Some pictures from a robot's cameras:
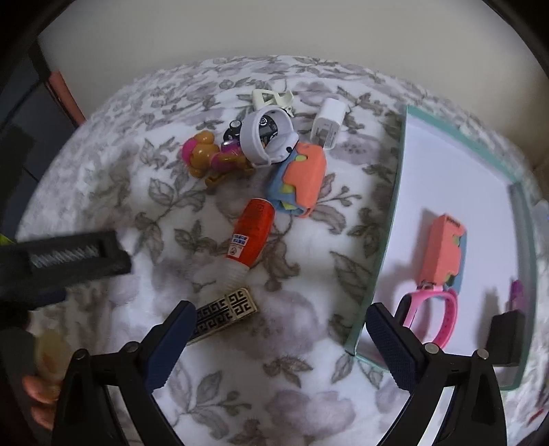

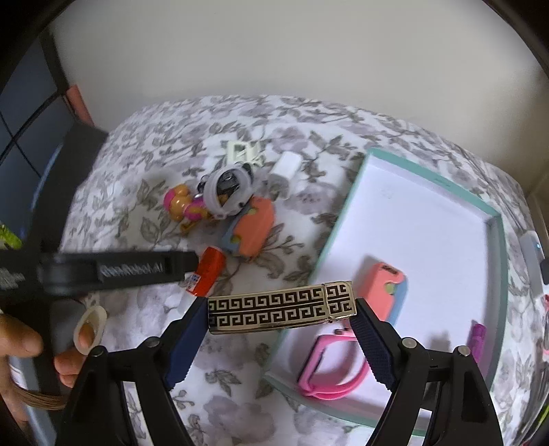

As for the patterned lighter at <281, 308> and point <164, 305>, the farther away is point <164, 305>.
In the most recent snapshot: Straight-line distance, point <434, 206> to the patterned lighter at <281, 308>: 0.251 m.
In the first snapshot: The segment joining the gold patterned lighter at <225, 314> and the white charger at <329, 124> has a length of 0.187 m.
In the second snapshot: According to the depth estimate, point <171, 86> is 0.497 m from the camera.
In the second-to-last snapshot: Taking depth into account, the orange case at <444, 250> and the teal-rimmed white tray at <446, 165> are 0.138 m apart.
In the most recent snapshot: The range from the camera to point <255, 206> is 0.226 m.
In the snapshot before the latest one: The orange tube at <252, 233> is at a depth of 0.153 m.
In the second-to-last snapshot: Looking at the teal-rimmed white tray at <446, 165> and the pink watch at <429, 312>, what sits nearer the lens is the pink watch.
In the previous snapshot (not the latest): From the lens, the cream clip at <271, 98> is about 0.215 m away.
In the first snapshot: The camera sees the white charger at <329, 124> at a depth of 0.174 m.
